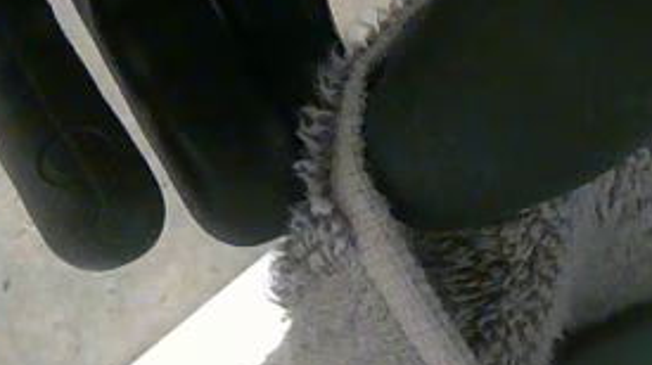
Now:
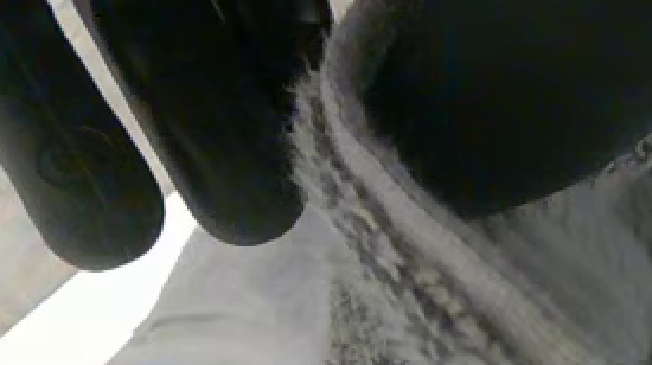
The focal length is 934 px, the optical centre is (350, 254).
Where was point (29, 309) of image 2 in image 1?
out of view
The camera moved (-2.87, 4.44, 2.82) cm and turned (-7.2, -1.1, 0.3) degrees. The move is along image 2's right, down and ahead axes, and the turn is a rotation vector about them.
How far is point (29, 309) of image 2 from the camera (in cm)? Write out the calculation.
Match in image 1: out of view, so can't triangulate
Estimated depth: about 63.4 cm
